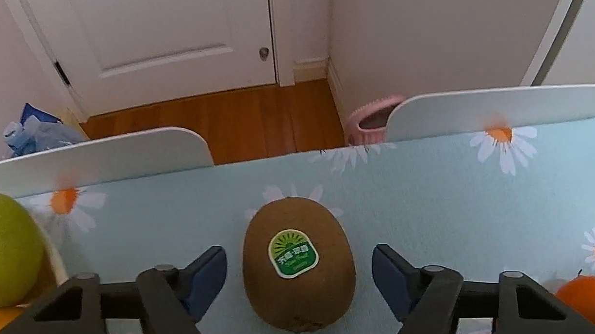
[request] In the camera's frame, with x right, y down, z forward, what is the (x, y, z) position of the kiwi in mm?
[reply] -1, 38, 143
